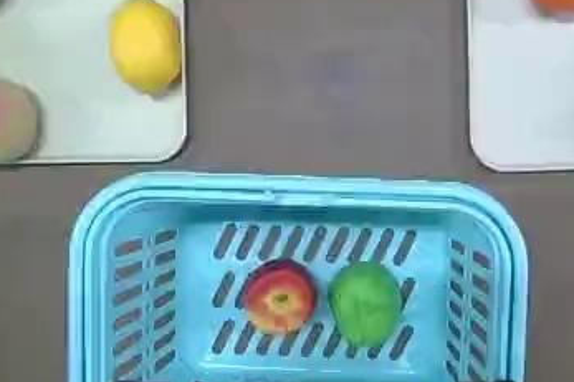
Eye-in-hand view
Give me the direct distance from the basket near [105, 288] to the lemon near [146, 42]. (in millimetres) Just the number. 222
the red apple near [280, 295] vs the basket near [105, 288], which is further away red apple
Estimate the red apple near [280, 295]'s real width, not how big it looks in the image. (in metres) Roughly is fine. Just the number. 0.07
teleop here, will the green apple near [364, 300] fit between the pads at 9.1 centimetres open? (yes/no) Yes.
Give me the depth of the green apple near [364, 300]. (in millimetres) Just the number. 552
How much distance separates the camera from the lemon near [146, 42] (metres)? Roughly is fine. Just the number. 0.55
